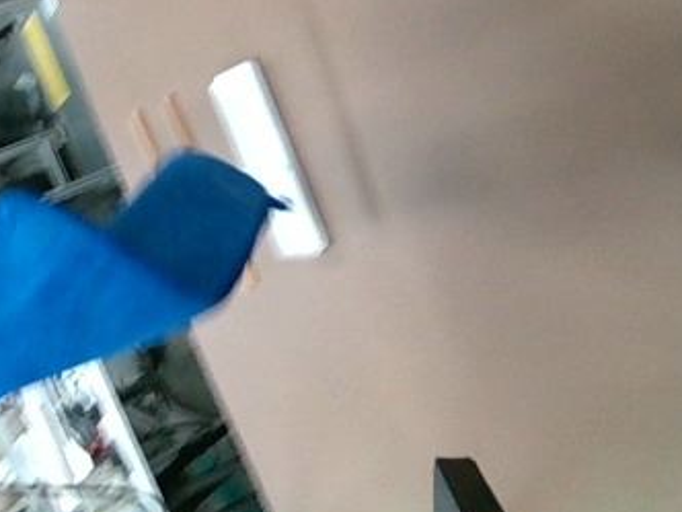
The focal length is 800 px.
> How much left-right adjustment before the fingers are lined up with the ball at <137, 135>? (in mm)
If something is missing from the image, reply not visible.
not visible
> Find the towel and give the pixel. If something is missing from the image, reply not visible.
<72, 307>
